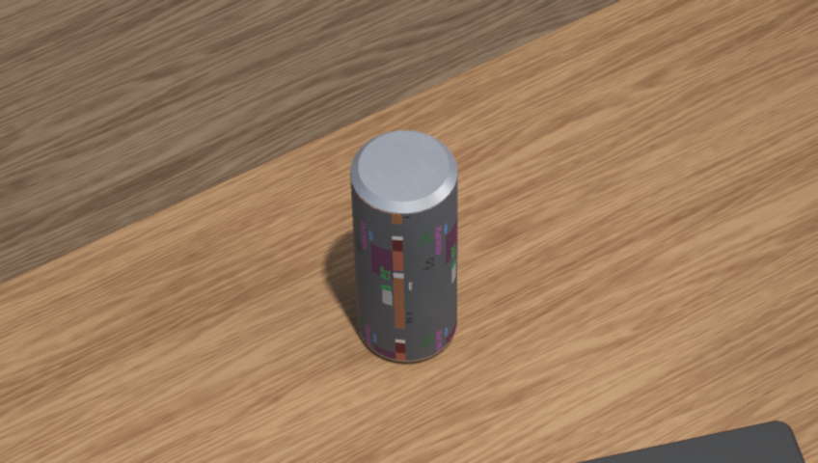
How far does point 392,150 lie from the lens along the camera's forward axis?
1273mm

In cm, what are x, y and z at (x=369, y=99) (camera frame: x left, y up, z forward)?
(3.7, 12.3, 241.2)

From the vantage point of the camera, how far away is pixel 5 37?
2.467 m

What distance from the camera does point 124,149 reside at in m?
2.379

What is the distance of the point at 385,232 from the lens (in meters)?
1.269

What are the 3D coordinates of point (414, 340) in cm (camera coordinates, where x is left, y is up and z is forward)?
(-0.3, -5.6, 133.8)

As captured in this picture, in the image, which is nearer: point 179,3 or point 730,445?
point 730,445

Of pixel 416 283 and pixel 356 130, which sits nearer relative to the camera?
pixel 416 283

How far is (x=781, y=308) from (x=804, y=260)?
0.035 m

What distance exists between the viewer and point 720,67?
1.482 m

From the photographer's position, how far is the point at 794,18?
1.505 meters

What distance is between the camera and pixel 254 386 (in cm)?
135.0

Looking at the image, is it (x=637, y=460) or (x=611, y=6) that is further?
(x=611, y=6)

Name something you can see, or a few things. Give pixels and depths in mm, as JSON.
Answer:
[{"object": "can", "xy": [405, 244], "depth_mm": 1273}]

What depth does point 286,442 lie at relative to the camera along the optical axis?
1.328 metres

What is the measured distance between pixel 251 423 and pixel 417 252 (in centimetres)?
13.6

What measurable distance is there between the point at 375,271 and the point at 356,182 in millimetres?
57
